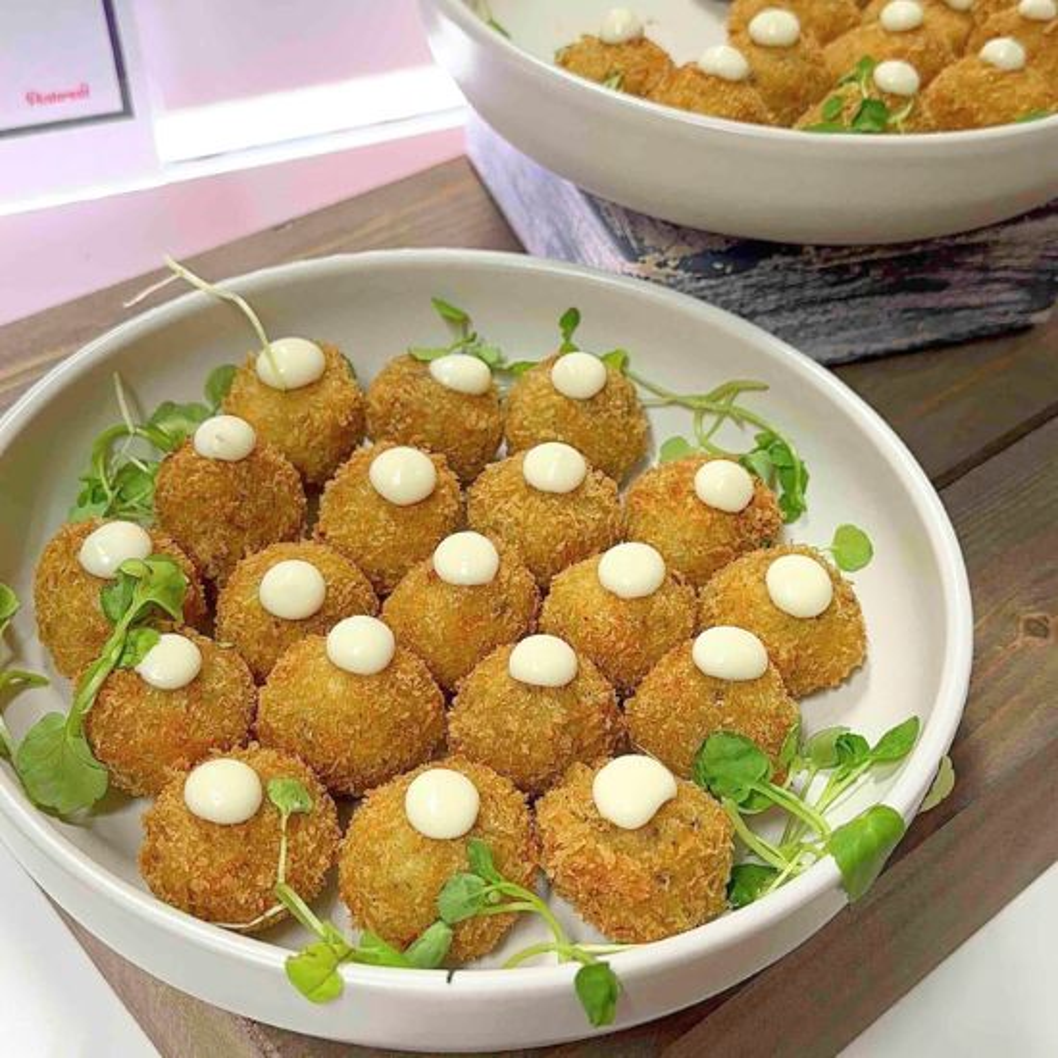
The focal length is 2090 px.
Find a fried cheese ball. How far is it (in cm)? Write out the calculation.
Position in the image: (428, 862)
Endpoints: (343, 899), (531, 820)
Apparent span = √((531 − 343)² + (899 − 820)²) = 204 px
Actual span ≈ 4.1 cm
Distance from the camera = focal length × actual span / apparent span = 2090 × 4.1 / 204 = 42.0 cm
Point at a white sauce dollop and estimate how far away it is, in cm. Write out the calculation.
Position in the image: (631, 789)
Endpoints: (595, 805), (672, 774)
Apparent span = √((672 − 595)² + (805 − 774)²) = 83 px
Actual span ≈ 1.7 cm
Distance from the camera = focal length × actual span / apparent span = 2090 × 1.7 / 83 = 42.8 cm
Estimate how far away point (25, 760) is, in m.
0.433
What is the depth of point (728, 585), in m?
0.479
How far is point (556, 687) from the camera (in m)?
0.448
